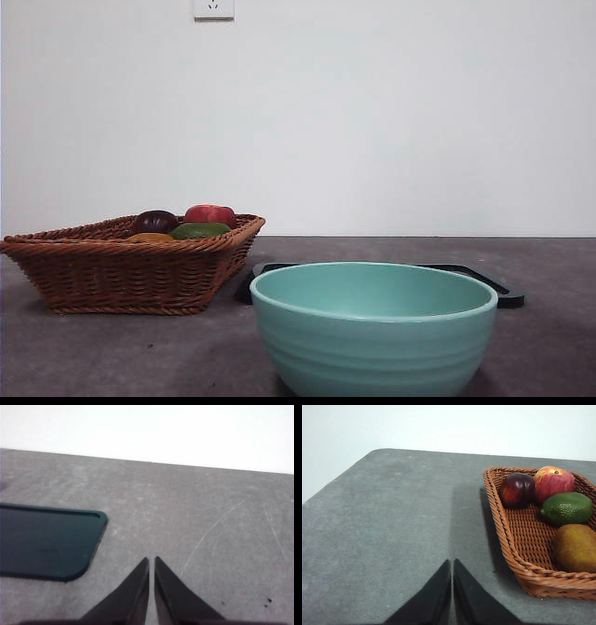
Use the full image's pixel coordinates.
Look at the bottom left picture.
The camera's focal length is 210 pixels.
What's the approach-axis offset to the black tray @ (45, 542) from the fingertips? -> 0.177 m
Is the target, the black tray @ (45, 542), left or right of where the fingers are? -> left
